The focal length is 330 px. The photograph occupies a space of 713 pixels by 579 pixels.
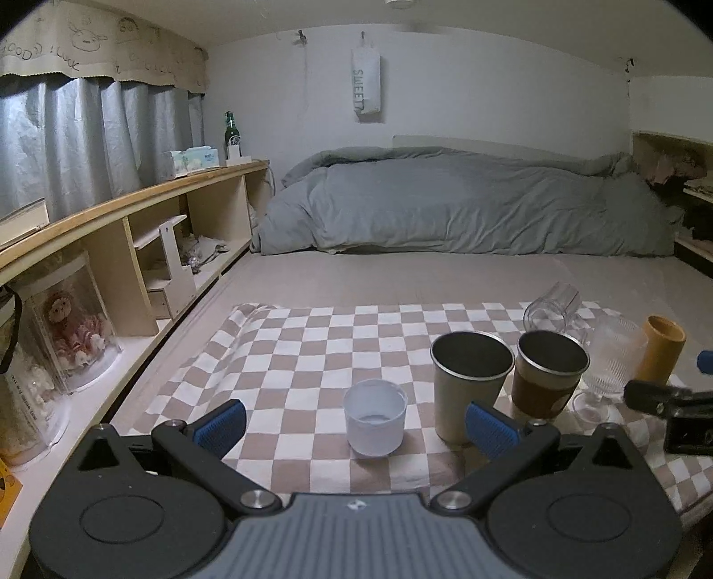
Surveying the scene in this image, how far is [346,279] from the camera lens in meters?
0.944

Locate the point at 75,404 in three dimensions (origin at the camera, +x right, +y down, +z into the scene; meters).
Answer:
(-0.479, 0.136, 0.410)

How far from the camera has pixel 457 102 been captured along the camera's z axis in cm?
121.5

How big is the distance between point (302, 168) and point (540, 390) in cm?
126.0

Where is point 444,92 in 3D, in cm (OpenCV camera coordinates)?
(40.5, -104.5, 119.5)

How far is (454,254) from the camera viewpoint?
1126 millimetres

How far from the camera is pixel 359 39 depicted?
1071mm

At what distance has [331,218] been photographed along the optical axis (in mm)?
1090

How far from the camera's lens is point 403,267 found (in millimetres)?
1023

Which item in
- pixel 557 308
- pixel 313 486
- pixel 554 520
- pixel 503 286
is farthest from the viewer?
pixel 503 286

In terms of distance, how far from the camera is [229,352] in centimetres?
55.1

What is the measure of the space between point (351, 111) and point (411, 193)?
1.754 feet

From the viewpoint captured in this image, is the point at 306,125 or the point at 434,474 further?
the point at 306,125

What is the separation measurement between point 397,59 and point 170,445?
161.4 centimetres

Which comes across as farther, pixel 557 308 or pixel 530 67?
pixel 530 67

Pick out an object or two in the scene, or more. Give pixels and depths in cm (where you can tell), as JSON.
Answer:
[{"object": "ribbed clear stemmed glass", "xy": [613, 363]}, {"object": "checkered brown-and-white cloth", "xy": [290, 356], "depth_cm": 49.4}, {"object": "small white plastic cup", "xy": [375, 417]}, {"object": "orange cylindrical cup", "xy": [660, 354]}, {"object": "clear glass mug", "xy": [553, 307]}, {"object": "tall cream steel tumbler", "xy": [468, 383], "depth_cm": 28.0}]

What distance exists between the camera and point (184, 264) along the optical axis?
2.924 feet

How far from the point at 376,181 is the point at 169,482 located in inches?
48.80
